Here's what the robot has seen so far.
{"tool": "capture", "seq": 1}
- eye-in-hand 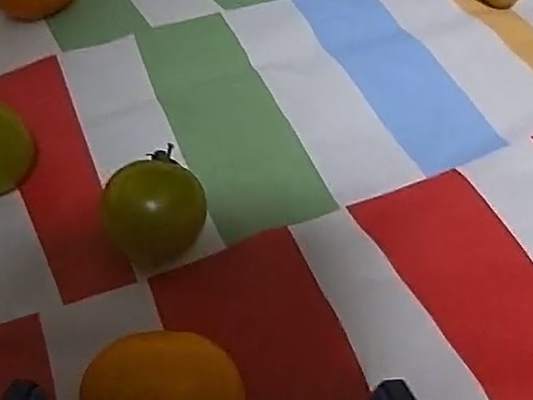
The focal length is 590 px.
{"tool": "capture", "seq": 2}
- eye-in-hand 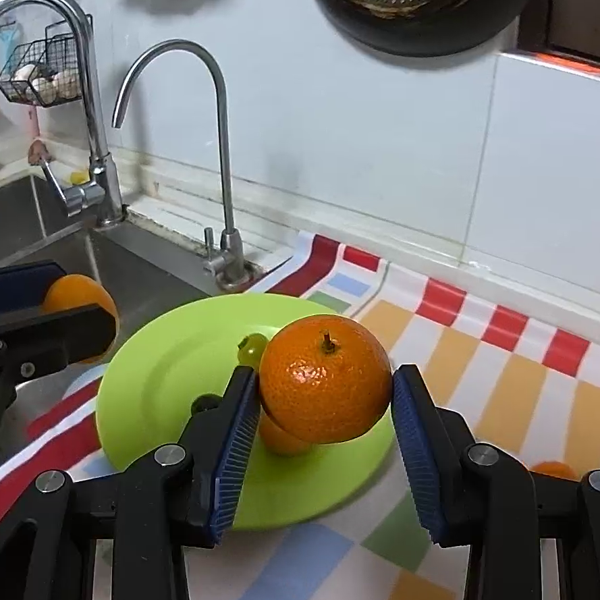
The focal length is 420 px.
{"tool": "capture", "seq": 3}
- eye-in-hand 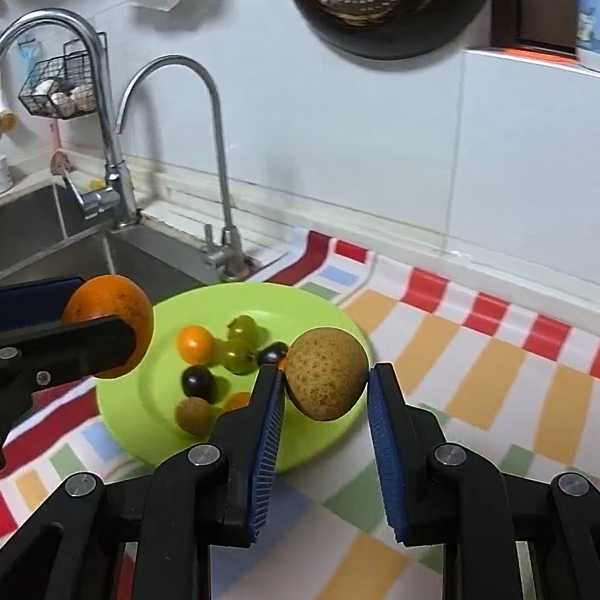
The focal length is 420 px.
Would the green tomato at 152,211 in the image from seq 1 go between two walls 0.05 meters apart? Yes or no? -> Yes.
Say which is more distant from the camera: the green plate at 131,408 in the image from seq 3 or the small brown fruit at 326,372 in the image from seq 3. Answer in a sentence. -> The green plate is more distant.
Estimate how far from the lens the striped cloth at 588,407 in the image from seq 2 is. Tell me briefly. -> Somewhere near 0.288 meters.
